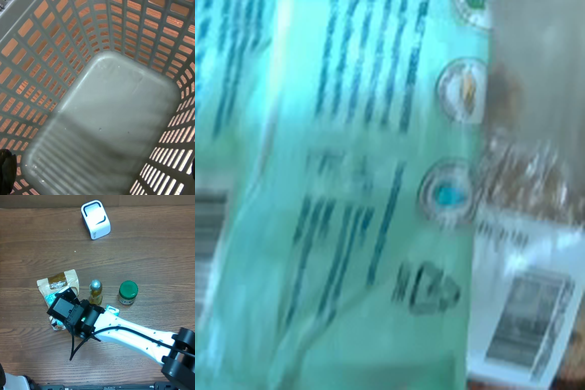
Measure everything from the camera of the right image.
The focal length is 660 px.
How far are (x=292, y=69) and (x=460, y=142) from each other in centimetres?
3.2

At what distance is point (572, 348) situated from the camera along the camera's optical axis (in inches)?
5.80

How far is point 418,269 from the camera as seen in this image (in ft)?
0.390

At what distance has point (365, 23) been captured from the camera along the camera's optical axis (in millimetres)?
119

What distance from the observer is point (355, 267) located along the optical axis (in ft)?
0.390

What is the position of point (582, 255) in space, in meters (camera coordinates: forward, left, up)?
(0.145, -0.044, -0.014)

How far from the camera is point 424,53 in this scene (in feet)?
0.390

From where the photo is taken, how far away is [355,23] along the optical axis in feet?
0.389

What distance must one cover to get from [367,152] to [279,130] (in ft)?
0.052

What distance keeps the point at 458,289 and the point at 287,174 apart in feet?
0.121

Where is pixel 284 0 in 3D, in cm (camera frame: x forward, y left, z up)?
(11.9, 1.8, 3.4)

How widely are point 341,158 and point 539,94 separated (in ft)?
0.180

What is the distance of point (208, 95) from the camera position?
118 millimetres

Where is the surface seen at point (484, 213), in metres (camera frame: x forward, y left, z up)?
(0.144, -0.021, -0.004)

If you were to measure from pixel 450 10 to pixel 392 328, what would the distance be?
0.193 feet

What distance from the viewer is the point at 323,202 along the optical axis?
119 mm

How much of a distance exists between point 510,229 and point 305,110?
0.054 metres

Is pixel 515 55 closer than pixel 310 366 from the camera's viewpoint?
No

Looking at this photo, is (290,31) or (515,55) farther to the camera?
(515,55)

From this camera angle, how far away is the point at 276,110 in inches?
4.66
